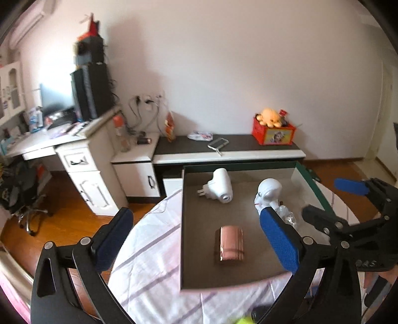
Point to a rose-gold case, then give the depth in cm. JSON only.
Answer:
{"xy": [229, 246], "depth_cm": 18.1}

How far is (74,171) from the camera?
0.753m

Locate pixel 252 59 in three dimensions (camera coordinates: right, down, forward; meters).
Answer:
(0.436, -0.783, 0.904)

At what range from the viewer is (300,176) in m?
0.296

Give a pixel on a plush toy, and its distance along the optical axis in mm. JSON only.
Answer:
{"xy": [269, 117], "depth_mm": 994}

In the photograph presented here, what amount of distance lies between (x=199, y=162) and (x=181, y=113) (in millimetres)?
440

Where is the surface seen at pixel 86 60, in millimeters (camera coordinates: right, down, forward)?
(-675, -639, 604)

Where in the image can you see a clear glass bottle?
(288,216)

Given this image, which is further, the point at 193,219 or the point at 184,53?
the point at 184,53

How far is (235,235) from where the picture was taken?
19.3 centimetres

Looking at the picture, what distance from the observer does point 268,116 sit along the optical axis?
1.003 metres

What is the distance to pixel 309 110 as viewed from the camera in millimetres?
1129

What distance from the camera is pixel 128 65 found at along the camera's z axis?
0.884 meters

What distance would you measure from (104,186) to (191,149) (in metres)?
0.643

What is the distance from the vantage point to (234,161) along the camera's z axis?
964 mm

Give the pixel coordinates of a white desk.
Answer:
(49, 144)

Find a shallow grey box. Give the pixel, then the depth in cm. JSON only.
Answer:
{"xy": [188, 249], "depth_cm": 21.0}

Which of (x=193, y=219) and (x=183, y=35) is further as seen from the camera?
(x=183, y=35)

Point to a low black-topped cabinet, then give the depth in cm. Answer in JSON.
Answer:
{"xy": [228, 149], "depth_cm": 105.0}

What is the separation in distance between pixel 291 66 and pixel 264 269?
1407 mm

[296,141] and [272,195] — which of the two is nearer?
[272,195]

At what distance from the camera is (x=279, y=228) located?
7.6 centimetres

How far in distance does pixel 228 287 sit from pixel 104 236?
0.149 m
